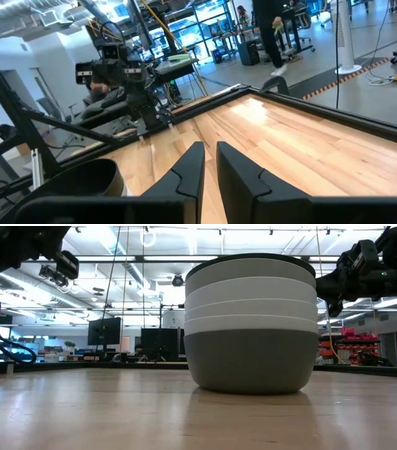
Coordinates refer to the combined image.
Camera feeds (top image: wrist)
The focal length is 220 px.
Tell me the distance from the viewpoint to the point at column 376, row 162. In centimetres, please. Maybe 32.7 centimetres.
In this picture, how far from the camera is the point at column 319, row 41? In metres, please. The camera is 4.894 metres from the point at column 319, row 41.
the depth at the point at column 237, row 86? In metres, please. Maybe 0.904 metres.
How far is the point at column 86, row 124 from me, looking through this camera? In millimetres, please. 1147 millimetres, roughly.
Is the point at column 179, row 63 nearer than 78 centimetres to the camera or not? No.
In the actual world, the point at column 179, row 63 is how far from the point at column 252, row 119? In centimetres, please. I get 72.7 centimetres.
